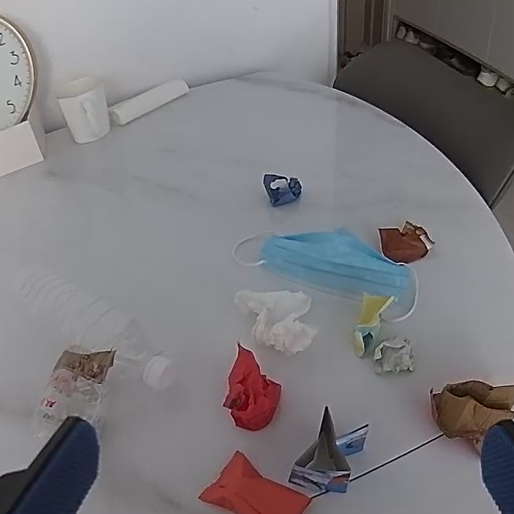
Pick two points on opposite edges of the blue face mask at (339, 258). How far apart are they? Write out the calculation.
Real size ≈ 6.9 cm
Edges: (327, 290), (350, 232)
Apparent size = √((350 − 327)² + (290 − 232)²) = 62 px
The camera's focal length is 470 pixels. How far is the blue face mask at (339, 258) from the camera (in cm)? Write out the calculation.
Distance = focal length × real size / apparent size = 470 × 6.9 / 62 = 52.3 cm
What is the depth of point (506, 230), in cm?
166.6
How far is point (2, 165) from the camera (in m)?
0.694
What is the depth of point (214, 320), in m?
0.502
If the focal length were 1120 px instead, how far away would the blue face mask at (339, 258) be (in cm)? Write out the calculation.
Distance = focal length × real size / apparent size = 1120 × 6.9 / 62 = 124.6 cm
